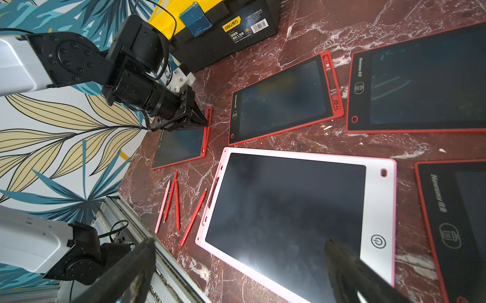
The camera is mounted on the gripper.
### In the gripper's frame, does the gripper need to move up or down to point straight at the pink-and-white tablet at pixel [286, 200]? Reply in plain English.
For pointing at the pink-and-white tablet at pixel [286, 200], the required vertical shift in the gripper frame is down.

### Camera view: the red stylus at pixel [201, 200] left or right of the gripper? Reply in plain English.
Relative to the gripper, the red stylus at pixel [201, 200] is on the left.

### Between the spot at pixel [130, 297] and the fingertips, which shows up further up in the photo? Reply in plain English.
The fingertips are further up in the photo.

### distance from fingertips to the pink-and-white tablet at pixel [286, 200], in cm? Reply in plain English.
The gap from the gripper tips to the pink-and-white tablet at pixel [286, 200] is around 18.5cm.

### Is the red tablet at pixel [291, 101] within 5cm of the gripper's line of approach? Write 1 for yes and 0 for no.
0

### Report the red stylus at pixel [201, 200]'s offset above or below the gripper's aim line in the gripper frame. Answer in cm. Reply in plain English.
The gripper's vertical error to the red stylus at pixel [201, 200], expressed in its own frame, is 16.3cm down.

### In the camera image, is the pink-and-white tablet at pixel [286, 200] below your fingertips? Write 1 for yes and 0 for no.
0.

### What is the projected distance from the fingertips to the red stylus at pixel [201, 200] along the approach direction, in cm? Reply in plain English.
Along the tool axis, the red stylus at pixel [201, 200] sits beyond the tool tip by 21.3cm.

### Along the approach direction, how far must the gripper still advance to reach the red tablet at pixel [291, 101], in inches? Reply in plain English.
The approach depth from the fingertips to the red tablet at pixel [291, 101] is about 10.7in.

